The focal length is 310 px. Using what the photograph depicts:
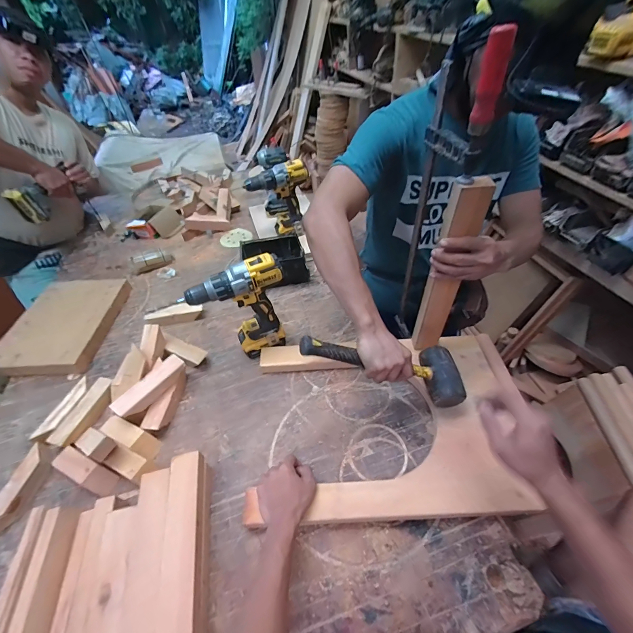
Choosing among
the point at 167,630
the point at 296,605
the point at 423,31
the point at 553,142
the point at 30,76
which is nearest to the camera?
the point at 167,630

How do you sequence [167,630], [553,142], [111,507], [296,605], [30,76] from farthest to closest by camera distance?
1. [553,142]
2. [30,76]
3. [111,507]
4. [296,605]
5. [167,630]

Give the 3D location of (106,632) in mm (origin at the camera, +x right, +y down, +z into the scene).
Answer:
(-286, 431, 424)

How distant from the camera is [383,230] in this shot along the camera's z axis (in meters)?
0.809

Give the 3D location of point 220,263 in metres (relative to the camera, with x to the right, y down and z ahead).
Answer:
(-0.332, -0.183, 1.070)

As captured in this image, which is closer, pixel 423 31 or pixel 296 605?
pixel 296 605

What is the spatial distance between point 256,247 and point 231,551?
771 mm

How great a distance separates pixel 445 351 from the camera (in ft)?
2.138

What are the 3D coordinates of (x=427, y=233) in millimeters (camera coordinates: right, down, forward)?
(274, -206, 769)

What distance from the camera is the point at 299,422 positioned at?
0.679m

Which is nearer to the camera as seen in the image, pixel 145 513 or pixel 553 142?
pixel 145 513

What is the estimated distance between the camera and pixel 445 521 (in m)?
0.538

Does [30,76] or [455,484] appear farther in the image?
[30,76]

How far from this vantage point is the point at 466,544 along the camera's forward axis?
51.3 centimetres

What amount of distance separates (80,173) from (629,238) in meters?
1.904

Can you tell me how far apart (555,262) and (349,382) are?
3.664 feet

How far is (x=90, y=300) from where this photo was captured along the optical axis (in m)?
0.914

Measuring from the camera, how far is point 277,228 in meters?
1.130

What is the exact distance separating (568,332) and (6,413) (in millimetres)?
2034

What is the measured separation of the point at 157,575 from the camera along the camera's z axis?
463 millimetres

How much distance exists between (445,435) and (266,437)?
0.356m

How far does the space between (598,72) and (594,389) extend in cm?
97.0

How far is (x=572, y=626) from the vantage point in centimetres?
42.0
